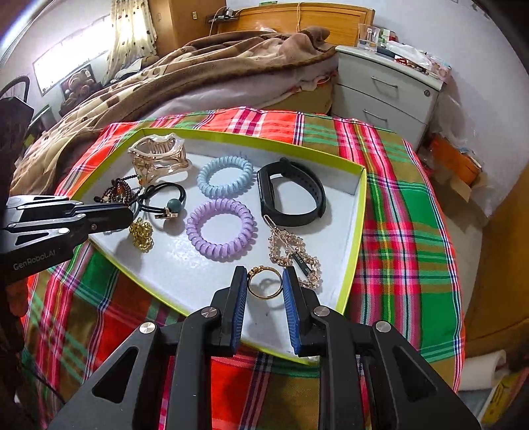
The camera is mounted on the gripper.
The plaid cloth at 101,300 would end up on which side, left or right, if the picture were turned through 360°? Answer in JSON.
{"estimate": "left"}
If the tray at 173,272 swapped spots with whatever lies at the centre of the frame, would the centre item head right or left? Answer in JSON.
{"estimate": "left"}
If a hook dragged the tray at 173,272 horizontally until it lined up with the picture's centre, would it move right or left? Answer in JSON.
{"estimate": "right"}
